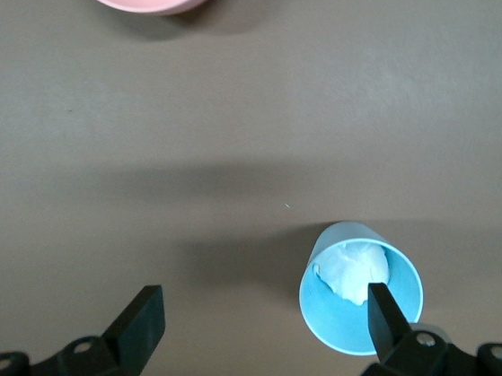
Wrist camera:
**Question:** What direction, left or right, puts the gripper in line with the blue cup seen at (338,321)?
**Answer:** right

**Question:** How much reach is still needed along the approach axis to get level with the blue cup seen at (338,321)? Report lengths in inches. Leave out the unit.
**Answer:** 2.8

